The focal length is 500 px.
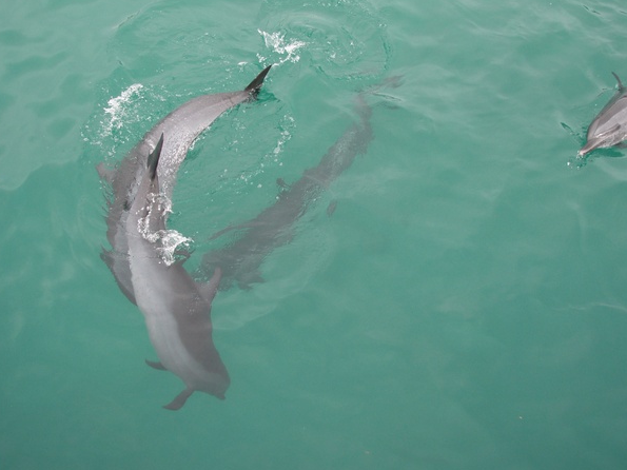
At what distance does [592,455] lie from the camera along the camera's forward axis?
539 cm

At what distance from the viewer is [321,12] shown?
30.1ft

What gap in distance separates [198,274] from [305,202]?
67.8 inches

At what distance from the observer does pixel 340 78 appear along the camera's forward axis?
8300 mm

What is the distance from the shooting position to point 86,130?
7.79 meters

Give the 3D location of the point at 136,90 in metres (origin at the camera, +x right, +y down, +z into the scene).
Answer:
(-2.88, -2.36, 8.12)

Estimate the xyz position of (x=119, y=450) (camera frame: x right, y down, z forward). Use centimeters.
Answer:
(-214, 237, 568)

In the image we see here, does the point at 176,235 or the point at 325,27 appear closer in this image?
the point at 176,235

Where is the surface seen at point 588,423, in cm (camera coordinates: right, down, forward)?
(299, 204, 557)

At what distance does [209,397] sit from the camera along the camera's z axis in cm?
594

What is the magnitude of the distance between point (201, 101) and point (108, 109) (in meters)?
2.00

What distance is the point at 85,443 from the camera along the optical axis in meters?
5.73

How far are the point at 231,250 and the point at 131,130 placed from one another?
2707 millimetres

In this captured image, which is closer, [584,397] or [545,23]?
[584,397]

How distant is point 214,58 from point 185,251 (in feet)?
12.6

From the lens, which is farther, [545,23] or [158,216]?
[545,23]

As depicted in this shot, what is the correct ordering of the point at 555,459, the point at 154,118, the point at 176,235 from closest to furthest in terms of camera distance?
the point at 555,459 → the point at 176,235 → the point at 154,118

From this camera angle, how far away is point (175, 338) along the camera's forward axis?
572 cm

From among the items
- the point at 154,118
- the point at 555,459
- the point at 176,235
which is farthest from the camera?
the point at 154,118

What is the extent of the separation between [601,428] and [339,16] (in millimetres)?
7567

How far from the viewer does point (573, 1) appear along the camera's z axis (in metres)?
9.26

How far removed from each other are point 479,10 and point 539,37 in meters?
1.24

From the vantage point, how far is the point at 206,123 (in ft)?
22.7
